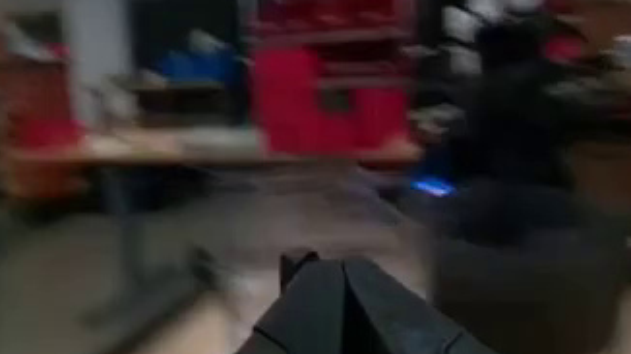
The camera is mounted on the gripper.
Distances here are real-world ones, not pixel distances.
[INFO] dist the spot at pixel 237,335 to the spot at pixel 182,8: 4.85 m.
[INFO] camera-to-spot at pixel 382,254 distance: 0.81 m.
[INFO] the spot at pixel 208,80 distance from viewpoint: 4.08 m.
[INFO] lens-to-spot at pixel 237,335 distance: 0.64 m.
